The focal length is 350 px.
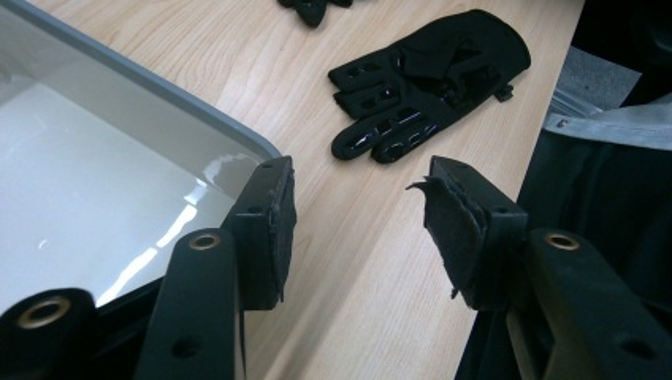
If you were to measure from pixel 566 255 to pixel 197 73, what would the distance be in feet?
0.942

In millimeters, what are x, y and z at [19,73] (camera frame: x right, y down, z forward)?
(-233, -86, 252)

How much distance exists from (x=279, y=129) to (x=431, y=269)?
0.511 feet

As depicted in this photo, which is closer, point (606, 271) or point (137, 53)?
point (606, 271)

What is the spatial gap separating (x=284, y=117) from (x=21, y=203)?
183 millimetres

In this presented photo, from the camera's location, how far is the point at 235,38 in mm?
301

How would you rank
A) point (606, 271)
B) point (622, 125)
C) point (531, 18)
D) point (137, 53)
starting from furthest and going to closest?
1. point (531, 18)
2. point (622, 125)
3. point (137, 53)
4. point (606, 271)

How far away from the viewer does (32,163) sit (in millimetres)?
230

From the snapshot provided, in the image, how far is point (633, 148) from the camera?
0.975 ft

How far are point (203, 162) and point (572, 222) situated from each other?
28.2 centimetres

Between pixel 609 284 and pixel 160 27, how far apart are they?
0.345 meters

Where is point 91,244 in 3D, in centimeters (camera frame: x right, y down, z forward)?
(-15.5, 3.4, 21.6)

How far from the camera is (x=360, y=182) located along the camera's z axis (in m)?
0.262

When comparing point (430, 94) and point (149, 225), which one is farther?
point (430, 94)

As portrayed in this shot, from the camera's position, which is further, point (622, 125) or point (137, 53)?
point (622, 125)

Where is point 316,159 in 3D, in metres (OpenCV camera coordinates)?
(-0.015, -0.024, 0.265)

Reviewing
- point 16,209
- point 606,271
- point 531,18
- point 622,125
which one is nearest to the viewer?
point 606,271

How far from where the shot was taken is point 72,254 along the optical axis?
21.2 cm

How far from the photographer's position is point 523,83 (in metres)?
0.328

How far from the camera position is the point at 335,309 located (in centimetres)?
22.3

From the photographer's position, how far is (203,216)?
233mm

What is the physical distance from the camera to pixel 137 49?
281 millimetres

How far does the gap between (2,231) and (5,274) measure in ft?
0.092
